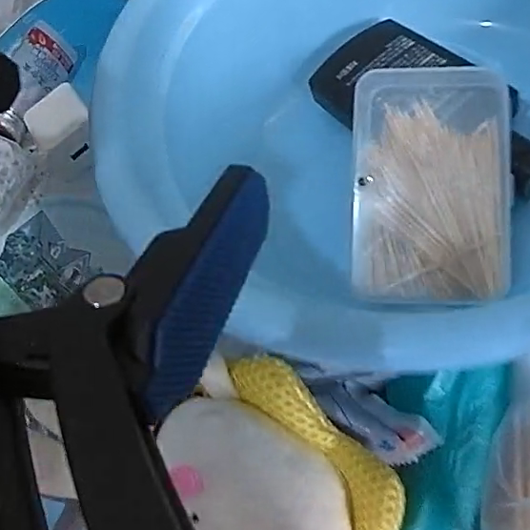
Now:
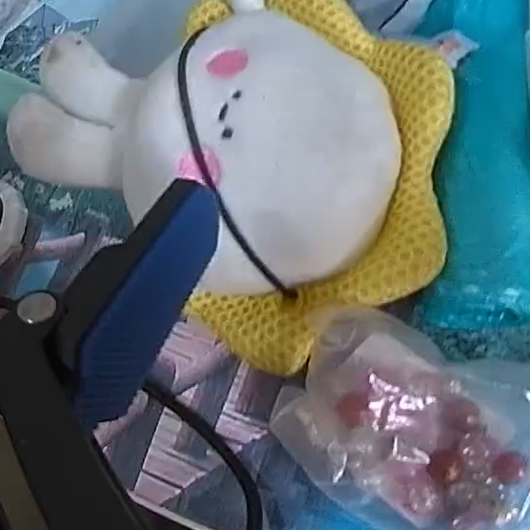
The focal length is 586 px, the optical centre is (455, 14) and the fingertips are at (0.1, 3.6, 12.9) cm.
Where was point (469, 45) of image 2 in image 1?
[433, 439]
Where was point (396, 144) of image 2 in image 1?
out of view
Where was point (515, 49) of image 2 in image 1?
[483, 434]
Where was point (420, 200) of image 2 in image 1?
out of view
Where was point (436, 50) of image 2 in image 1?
[394, 455]
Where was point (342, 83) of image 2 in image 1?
[300, 485]
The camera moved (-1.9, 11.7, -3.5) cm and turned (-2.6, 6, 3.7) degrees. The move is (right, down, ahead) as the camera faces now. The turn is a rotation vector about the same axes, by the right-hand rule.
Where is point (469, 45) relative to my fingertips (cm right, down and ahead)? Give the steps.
Same point in image 1: (433, 439)
Lens distortion: too large to triangulate
Depth ≈ 18.9 cm
Right of the camera = (x − centre x) × depth / focal length = (469 − 455) × 18.9 / 586 = 0.5 cm
Down from the camera = (y − centre y) × depth / focal length = (45 − 14) × 18.9 / 586 = 1.0 cm
Offset = (right, down, depth) − fingertips = (0.5, 1.0, 18.9) − (0.1, 3.6, 12.9) = (0.4, -2.6, 6.0) cm
Between the fingers? no
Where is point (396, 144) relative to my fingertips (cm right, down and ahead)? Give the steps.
Same point in image 1: out of view, so can't triangulate
Depth ≈ 15.3 cm
Right of the camera = (x − centre x) × depth / focal length = (396 − 455) × 15.3 / 586 = -1.5 cm
Down from the camera = (y − centre y) × depth / focal length = (144 − 14) × 15.3 / 586 = 3.4 cm
Offset = (right, down, depth) − fingertips = (-1.5, 3.4, 15.3) − (0.1, 3.6, 12.9) = (-1.6, -0.2, 2.4) cm
Between the fingers? no
